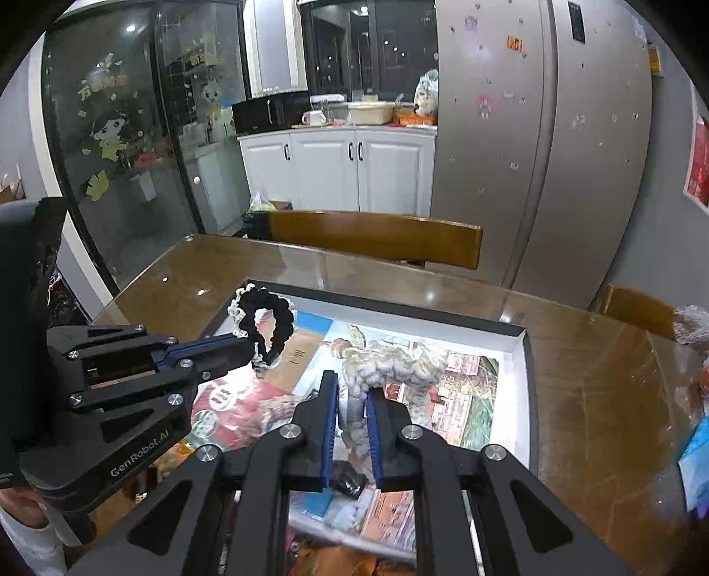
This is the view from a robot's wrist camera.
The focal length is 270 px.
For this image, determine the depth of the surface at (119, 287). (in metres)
The surface at (119, 287) has a depth from the camera of 1.160 m.
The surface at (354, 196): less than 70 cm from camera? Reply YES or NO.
NO
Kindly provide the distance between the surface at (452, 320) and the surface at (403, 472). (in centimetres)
Measured point to point, the surface at (452, 320) and the surface at (403, 472) are 20.6 cm apart.
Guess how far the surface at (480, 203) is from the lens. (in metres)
The camera sees the surface at (480, 203) at a depth of 0.938 m.
